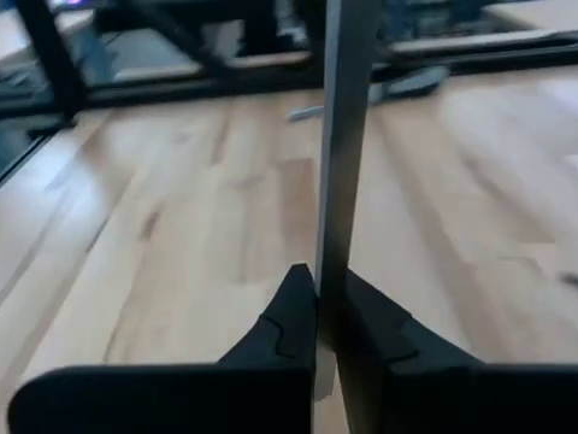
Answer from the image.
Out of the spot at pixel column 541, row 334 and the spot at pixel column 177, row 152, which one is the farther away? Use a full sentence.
Depth comparison of the spot at pixel column 541, row 334 and the spot at pixel column 177, row 152: the farther is the spot at pixel column 177, row 152.
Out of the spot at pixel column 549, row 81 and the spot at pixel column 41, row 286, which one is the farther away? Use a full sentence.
Depth comparison of the spot at pixel column 549, row 81 and the spot at pixel column 41, row 286: the farther is the spot at pixel column 549, row 81.
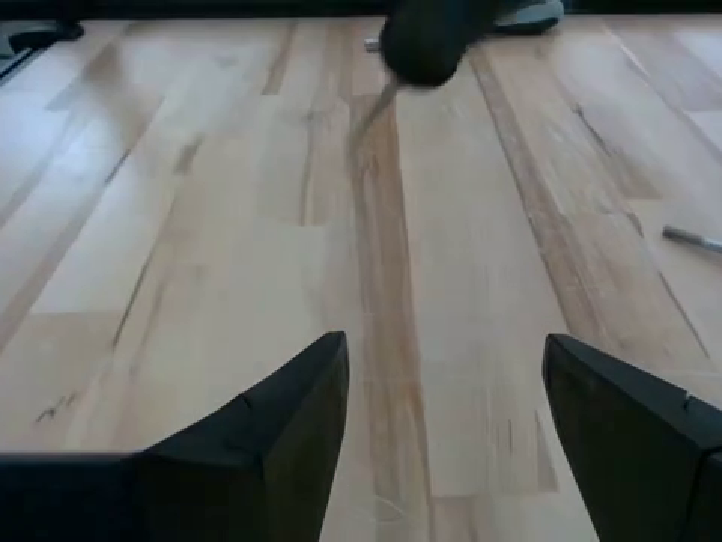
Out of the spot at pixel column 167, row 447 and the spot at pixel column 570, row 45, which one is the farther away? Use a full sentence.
Depth comparison of the spot at pixel column 167, row 447 and the spot at pixel column 570, row 45: the farther is the spot at pixel column 570, row 45.
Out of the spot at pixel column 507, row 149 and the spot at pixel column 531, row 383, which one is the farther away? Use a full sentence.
Depth comparison of the spot at pixel column 507, row 149 and the spot at pixel column 531, row 383: the farther is the spot at pixel column 507, row 149.
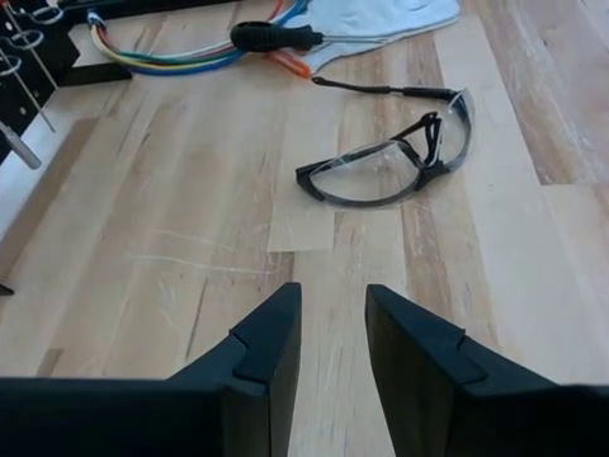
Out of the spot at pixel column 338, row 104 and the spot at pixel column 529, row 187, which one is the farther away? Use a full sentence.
Depth comparison of the spot at pixel column 338, row 104 and the spot at pixel column 529, row 187: the farther is the spot at pixel column 338, row 104.
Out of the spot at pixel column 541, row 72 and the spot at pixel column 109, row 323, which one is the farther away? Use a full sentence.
Depth comparison of the spot at pixel column 541, row 72 and the spot at pixel column 109, row 323: the farther is the spot at pixel column 541, row 72.
